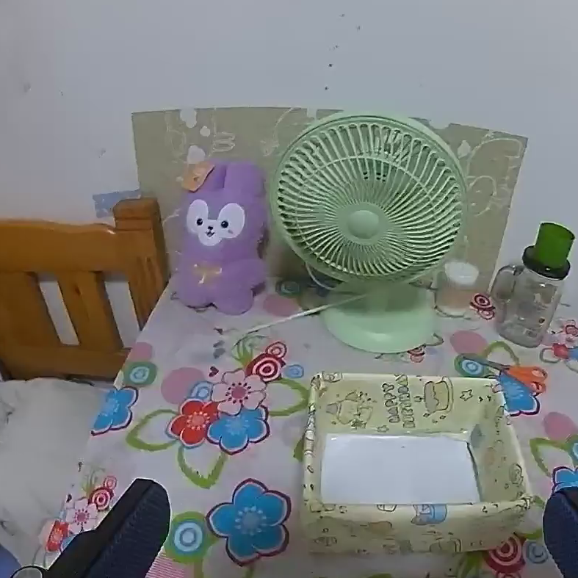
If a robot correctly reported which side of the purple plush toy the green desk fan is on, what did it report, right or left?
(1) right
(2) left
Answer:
1
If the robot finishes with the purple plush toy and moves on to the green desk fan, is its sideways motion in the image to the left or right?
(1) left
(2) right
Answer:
2
